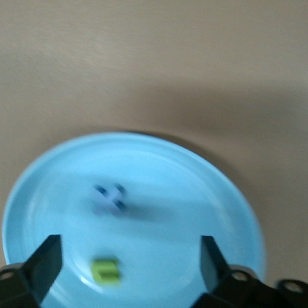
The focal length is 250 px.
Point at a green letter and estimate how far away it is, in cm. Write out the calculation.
Position in the image: (106, 271)
Opposite edges: (91, 271), (119, 271)
Size in pixels = 119 - 91 = 28 px
True size: about 2.4 cm
Depth = focal length * true size / size in pixels = 250 * 2.4 / 28 = 21.4 cm
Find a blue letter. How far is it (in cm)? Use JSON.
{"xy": [110, 198], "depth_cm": 19.8}
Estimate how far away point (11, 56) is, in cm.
18.1
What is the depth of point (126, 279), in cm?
22.0
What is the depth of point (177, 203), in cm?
19.5
